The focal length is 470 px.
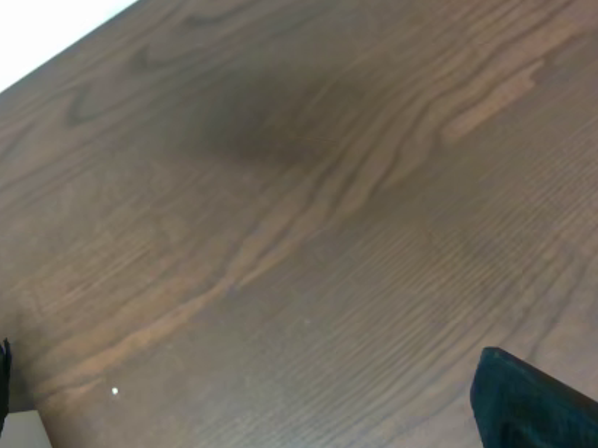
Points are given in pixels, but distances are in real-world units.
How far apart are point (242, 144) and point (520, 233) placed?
25.4 centimetres

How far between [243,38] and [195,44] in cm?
5.3

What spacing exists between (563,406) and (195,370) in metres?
0.358

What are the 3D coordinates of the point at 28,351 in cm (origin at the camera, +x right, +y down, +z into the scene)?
(-25.1, 11.9, 41.3)

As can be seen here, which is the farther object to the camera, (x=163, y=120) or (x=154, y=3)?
(x=154, y=3)

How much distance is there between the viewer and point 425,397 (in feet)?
1.246

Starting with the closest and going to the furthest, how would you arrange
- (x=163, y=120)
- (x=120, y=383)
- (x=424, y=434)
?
1. (x=424, y=434)
2. (x=120, y=383)
3. (x=163, y=120)

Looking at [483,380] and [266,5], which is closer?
[483,380]

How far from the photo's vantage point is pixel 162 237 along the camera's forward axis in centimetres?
43.5

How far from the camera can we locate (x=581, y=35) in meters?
0.459

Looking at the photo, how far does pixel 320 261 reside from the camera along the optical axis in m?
0.417

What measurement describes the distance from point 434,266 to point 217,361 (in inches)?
7.78

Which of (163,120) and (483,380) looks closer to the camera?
(483,380)

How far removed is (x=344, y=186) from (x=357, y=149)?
0.129 ft

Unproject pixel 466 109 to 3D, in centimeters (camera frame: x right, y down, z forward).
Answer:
(15.0, -10.4, 44.7)

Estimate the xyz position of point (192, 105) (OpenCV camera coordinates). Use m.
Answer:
(-0.110, -0.123, 0.475)

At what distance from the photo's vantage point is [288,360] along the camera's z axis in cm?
39.5

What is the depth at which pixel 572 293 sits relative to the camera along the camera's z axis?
1.294ft

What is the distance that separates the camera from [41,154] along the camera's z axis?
473 mm

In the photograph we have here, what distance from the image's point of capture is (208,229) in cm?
43.3

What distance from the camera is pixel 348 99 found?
1.512ft

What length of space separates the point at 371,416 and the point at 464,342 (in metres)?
0.093

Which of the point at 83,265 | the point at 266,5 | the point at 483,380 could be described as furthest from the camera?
the point at 266,5
